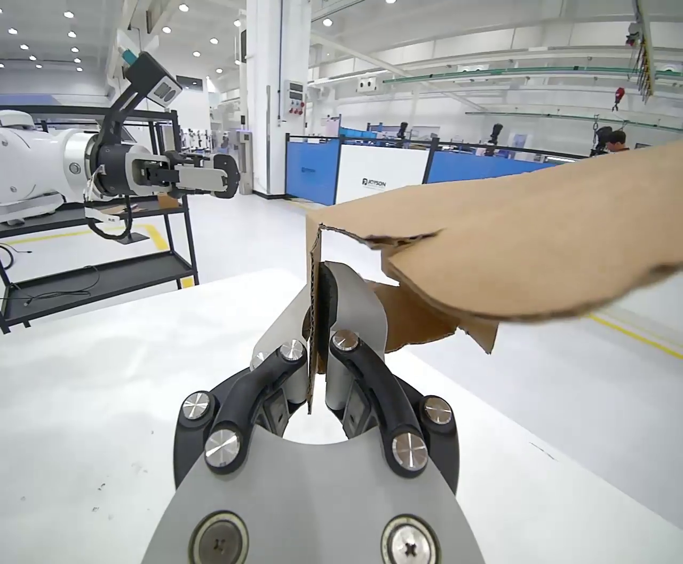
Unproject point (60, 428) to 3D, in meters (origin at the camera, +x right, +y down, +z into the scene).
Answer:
(-0.299, 0.171, 0.292)

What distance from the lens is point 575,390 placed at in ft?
4.029

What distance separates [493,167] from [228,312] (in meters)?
2.758

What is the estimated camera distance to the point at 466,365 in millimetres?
1371

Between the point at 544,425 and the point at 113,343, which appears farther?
the point at 544,425

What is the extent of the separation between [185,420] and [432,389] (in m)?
0.389

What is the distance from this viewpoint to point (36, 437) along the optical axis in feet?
0.911

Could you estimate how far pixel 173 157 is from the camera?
27.8 cm

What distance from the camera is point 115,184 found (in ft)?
0.936

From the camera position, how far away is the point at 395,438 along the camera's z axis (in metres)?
0.060

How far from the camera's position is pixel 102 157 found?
0.275m

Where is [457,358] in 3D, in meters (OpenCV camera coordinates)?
(0.791, 0.439, 1.410)

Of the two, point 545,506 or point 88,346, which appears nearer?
point 545,506

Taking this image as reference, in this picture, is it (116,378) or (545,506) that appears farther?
(116,378)

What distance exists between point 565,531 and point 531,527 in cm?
3.8

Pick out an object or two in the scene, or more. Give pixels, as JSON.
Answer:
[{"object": "brown carton", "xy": [508, 255]}, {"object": "black rack", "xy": [106, 266]}]

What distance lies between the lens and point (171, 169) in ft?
0.919

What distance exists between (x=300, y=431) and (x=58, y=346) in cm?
40.4
